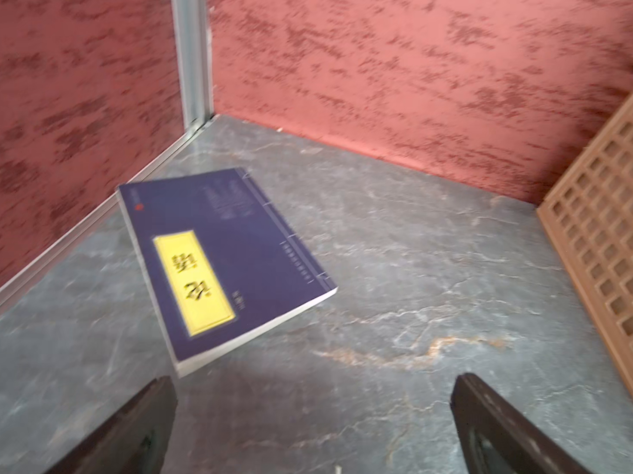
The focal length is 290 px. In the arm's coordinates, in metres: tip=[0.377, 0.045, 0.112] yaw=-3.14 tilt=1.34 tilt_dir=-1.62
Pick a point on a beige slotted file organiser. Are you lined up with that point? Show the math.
Beige slotted file organiser: pixel (625, 201)
Where the gripper would land if it went straight down: (279, 470)
Gap right in the image ≈ 0.323 m
Gap up in the image ≈ 0.196 m
Image right, in the arm's axes = (cos(yaw), sin(yaw)) = (cos(-3.14), sin(-3.14)) = (-1.000, -0.002)
Image up, in the arm's axes = (-sin(yaw), cos(yaw)) = (0.002, -1.000)
Move = gap right × image right + gap up × image up = 0.323 × (-1.000, -0.002) + 0.196 × (0.002, -1.000) = (-0.323, -0.197) m
Target = tip + move = (0.377, 0.045) + (-0.323, -0.197) = (0.054, -0.152) m
Length of the move = √((-0.323)² + (-0.197)²) = 0.378 m
Lined up (within 0.02 m)? 0.378 ≥ 0.02, so no
